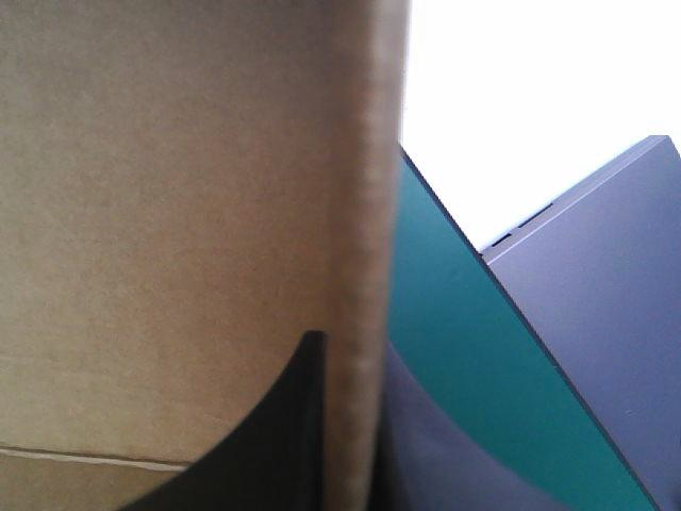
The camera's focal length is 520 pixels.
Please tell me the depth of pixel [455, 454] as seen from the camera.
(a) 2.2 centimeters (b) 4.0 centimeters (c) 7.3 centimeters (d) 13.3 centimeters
(c)
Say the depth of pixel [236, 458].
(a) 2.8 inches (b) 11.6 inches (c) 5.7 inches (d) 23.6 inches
(a)
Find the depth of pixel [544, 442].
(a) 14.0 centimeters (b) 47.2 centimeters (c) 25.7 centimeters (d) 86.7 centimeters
(c)
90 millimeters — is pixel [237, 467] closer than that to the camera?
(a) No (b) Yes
(b)
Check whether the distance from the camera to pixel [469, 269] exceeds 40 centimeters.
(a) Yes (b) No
(b)
